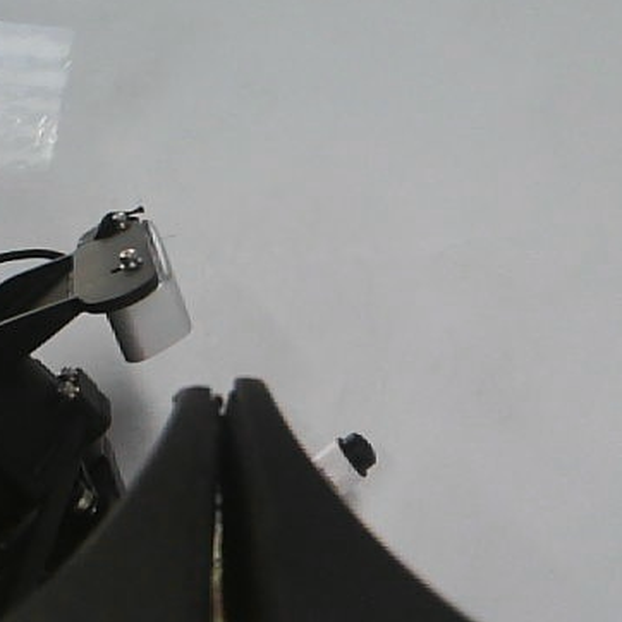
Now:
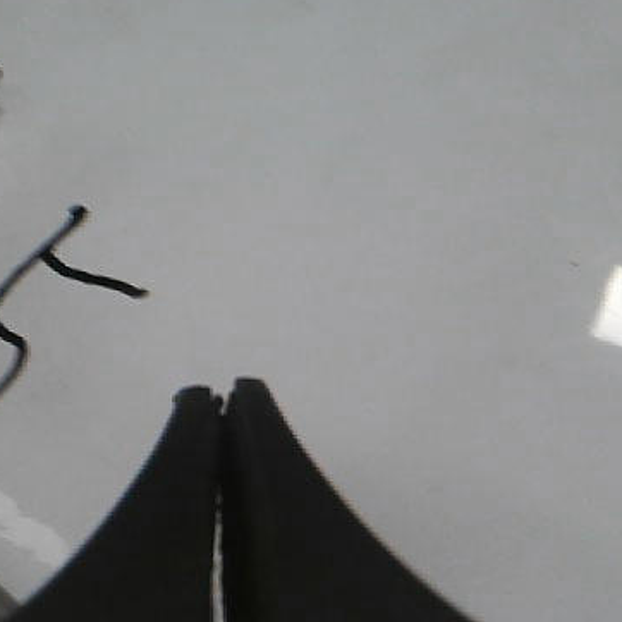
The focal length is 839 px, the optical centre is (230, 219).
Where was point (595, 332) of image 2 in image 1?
out of view
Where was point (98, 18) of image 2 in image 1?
[480, 393]
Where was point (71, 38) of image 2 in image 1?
[442, 406]
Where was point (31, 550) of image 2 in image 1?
out of view
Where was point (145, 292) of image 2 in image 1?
out of view
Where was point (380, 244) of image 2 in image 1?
out of view
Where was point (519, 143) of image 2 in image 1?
out of view
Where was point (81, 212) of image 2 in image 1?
out of view
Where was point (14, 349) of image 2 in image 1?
out of view
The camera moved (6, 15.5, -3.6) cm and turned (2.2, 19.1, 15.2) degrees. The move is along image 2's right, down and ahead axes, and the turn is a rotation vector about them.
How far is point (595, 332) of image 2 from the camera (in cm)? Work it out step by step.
Match in image 1: out of view, so can't triangulate
Estimated depth ~ 22.7 cm
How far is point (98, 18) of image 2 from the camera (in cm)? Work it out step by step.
Match in image 1: (480, 393)
Lens distortion: small
Without the rotation = (480, 393) rotated by (-2.2, -19.1, -15.2) degrees = (236, 385)
Shift in y = 385 - 18 = 367 px
Pixels from centre = 385 - 219 = 166 px
Depth = (focal length * move down - pixels from centre * move ahead) / shift = (839 * 15.5 - 166 * (-3.6)) / 367 = (13004.5 - (-597.6)) / 367 = 13602.1 / 367 = 37.1 cm
